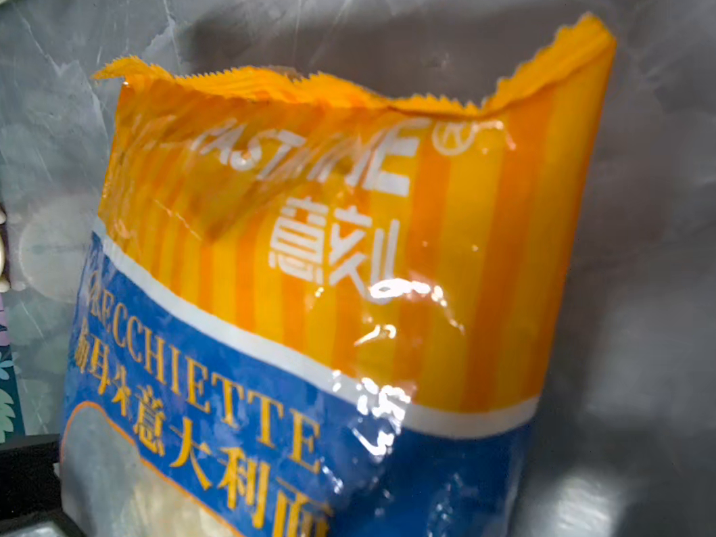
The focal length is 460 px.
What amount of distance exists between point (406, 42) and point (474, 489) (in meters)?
0.10

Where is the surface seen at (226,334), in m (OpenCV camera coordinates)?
(-0.028, 0.014, 0.107)

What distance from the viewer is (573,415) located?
93 millimetres

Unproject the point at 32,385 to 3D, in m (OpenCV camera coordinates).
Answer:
(-0.316, 0.113, 0.513)

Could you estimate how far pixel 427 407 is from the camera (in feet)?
0.26

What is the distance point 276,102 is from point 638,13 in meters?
0.08

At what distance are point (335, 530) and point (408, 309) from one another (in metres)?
0.05

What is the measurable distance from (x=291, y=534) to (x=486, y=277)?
6.8cm

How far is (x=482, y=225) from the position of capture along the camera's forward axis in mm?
70

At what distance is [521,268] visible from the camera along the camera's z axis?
7.1 centimetres

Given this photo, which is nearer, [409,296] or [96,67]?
[409,296]

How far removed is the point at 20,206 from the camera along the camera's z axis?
0.46 m

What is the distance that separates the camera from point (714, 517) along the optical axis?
0.07m

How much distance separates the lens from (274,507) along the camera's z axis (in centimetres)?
10.0

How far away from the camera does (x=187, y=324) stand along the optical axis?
11.7cm

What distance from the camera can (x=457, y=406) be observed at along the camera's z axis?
0.250 ft

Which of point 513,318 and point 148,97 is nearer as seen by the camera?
point 513,318

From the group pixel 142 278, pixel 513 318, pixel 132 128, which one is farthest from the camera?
pixel 132 128

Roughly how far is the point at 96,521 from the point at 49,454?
7.7cm

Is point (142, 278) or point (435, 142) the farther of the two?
point (142, 278)

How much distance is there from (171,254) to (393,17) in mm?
80

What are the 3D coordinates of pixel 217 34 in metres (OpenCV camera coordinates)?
(-0.050, -0.082, 0.191)

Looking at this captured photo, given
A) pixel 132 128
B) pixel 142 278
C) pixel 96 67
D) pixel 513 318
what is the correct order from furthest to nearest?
1. pixel 96 67
2. pixel 132 128
3. pixel 142 278
4. pixel 513 318
